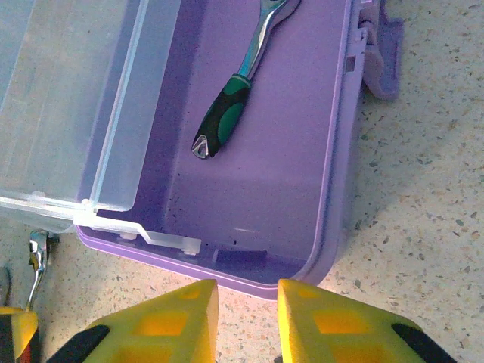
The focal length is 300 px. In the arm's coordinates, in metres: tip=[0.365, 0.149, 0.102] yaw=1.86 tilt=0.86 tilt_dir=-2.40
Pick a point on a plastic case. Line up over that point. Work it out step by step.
Plastic case: pixel (251, 217)
Going straight down, the gripper lands at: (274, 290)
Gap right in the image ≈ -0.041 m
Gap up in the image ≈ 0.041 m
Image right, in the arm's axes = (cos(yaw), sin(yaw)) = (cos(1.86), sin(1.86)) = (-0.285, 0.958)
Image up, in the arm's axes = (-sin(yaw), cos(yaw)) = (-0.958, -0.285)
Move = gap right × image right + gap up × image up = -0.041 × (-0.285, 0.958) + 0.041 × (-0.958, -0.285) = (-0.028, -0.051) m
New position = tip + move = (0.365, 0.149) + (-0.028, -0.051) = (0.337, 0.098) m
Distance to move = √((-0.028)² + (-0.051)²) = 0.058 m
Lined up before the move (within 0.02 m)? 0.058 ≥ 0.02, so no
